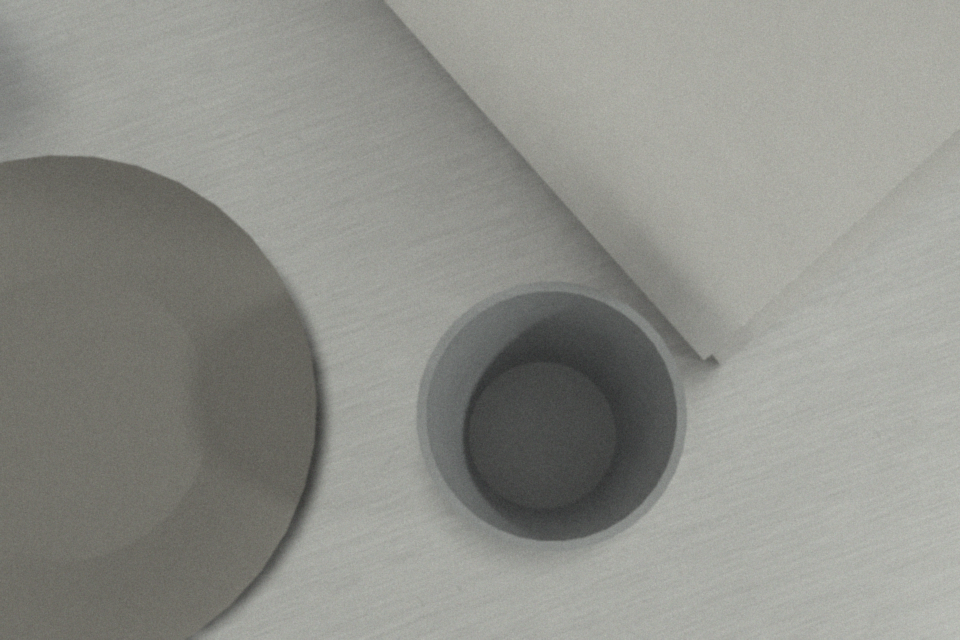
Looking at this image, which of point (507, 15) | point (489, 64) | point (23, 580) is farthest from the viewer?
point (23, 580)

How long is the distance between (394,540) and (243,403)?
0.070 m

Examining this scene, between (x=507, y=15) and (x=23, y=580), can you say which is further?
(x=23, y=580)

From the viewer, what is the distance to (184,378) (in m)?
0.595

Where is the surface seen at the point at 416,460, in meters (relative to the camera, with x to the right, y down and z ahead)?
(-0.022, 0.049, 0.595)

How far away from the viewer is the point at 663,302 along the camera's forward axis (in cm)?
58.6

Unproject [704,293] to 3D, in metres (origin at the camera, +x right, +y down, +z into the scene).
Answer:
(0.069, -0.008, 0.523)

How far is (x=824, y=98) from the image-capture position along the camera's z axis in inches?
12.57

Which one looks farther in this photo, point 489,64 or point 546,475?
point 546,475

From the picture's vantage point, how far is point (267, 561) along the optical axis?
590 millimetres

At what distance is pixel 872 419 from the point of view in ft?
1.958

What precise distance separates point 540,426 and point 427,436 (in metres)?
0.090

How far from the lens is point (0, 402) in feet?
1.949

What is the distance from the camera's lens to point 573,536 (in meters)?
0.512

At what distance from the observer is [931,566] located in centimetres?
59.0

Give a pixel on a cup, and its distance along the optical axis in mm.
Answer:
[551,416], 593 mm

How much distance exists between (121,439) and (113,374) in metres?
0.023

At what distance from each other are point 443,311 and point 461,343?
7.6 cm
